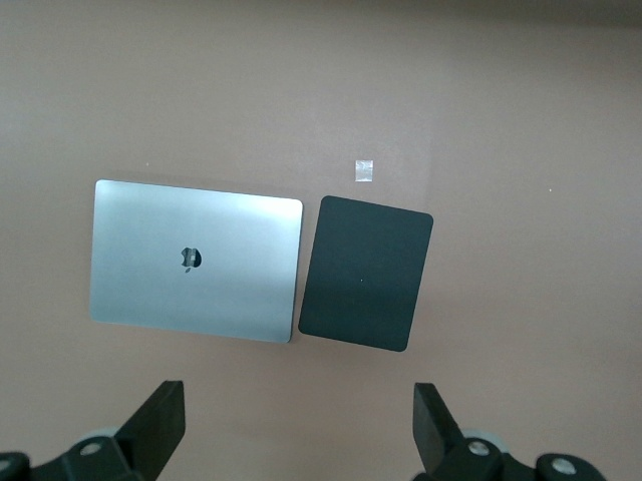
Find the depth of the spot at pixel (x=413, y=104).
54.2 centimetres
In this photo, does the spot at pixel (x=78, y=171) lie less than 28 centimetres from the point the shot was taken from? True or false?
false
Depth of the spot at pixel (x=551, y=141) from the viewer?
54.0 centimetres
